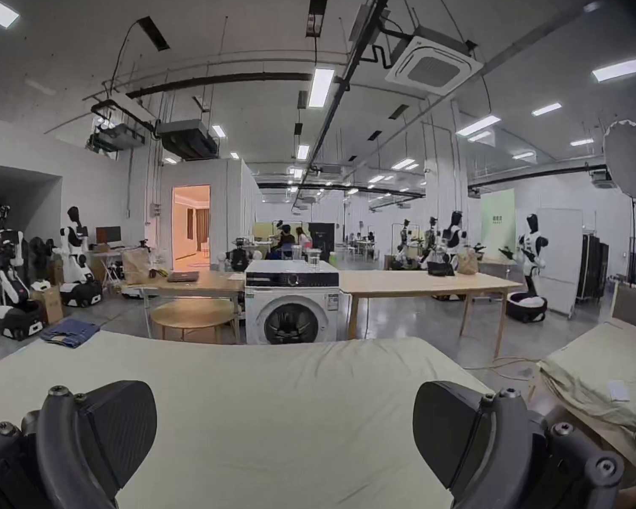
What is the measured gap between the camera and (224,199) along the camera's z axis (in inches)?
232.80

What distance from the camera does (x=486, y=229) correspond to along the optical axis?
431.9 cm

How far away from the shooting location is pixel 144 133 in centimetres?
453.9

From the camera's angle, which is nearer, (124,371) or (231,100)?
(124,371)

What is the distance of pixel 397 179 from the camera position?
804.8 cm

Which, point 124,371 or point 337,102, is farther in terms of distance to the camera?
point 337,102

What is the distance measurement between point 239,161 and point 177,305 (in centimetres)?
510.3

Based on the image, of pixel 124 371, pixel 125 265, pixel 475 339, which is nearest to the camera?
pixel 124 371

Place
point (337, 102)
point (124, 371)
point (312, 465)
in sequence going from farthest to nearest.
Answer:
point (337, 102) > point (124, 371) > point (312, 465)

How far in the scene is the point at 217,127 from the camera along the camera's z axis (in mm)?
7344

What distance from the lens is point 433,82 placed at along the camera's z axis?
2.619 meters

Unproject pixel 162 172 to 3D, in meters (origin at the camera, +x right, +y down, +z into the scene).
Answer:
(-4.131, -2.302, 5.400)

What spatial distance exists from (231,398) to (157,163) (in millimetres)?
6693

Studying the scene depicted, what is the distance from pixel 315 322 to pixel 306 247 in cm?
65.0

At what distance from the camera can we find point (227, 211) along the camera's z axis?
5.965 m

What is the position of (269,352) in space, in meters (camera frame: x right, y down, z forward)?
(-0.199, 0.417, 0.954)

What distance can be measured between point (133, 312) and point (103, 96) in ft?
15.596

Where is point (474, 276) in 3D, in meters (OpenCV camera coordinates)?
(1.566, 0.191, 2.105)

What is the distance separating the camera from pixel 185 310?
5.797 ft

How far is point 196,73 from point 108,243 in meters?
4.471

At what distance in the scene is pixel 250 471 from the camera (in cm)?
36.1

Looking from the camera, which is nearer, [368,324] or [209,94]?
[368,324]

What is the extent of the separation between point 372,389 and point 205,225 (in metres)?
6.708
